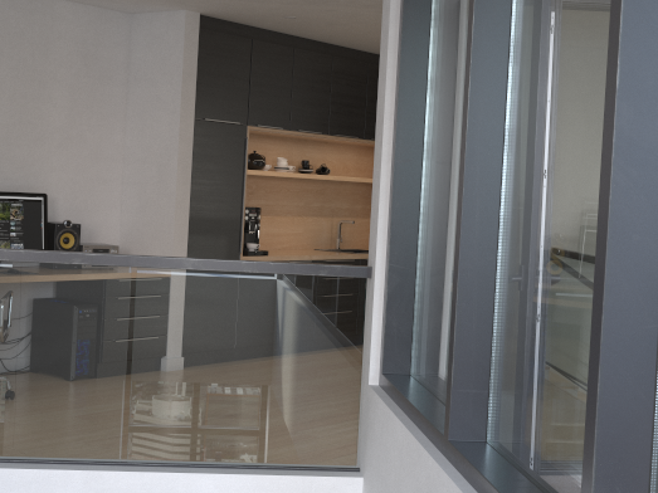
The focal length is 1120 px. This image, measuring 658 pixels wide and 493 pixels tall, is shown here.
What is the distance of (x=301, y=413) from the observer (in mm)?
4875

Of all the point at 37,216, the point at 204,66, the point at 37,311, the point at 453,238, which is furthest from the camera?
the point at 204,66

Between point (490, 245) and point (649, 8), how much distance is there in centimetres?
135

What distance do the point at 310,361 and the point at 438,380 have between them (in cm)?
80

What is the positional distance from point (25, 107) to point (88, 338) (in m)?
3.63

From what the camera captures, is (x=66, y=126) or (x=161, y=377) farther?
(x=66, y=126)

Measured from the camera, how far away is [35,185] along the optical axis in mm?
8027

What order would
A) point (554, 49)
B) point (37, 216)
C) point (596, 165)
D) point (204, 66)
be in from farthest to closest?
point (204, 66) → point (37, 216) → point (554, 49) → point (596, 165)

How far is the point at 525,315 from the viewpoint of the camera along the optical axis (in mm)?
3203

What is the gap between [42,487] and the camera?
4654mm

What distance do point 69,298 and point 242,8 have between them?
12.6ft

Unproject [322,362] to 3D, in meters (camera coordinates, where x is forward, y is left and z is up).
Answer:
(4.87, 0.03, -0.50)

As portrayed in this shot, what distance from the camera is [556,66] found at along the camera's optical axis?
3.02m

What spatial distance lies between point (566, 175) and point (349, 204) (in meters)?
8.11

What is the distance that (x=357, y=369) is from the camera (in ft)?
16.1

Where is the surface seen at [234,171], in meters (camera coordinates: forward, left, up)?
(8.79, 0.75, 0.59)

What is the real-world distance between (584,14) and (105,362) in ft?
8.98

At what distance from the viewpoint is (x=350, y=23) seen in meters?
8.45

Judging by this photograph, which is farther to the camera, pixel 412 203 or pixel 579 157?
pixel 412 203

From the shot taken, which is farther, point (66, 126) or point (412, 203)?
point (66, 126)

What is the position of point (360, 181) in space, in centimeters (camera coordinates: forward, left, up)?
(1069, -30, 62)

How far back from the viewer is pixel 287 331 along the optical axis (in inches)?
191

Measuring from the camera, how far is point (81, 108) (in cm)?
830
